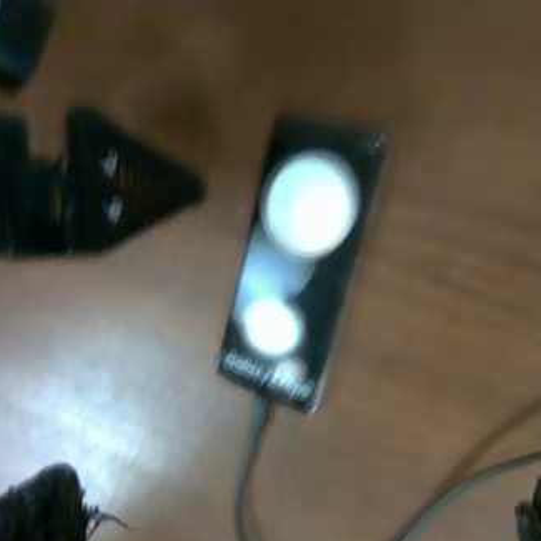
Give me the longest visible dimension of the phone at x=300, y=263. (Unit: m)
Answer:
About 0.165 meters
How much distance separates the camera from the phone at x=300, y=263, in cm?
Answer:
About 31.7 centimeters
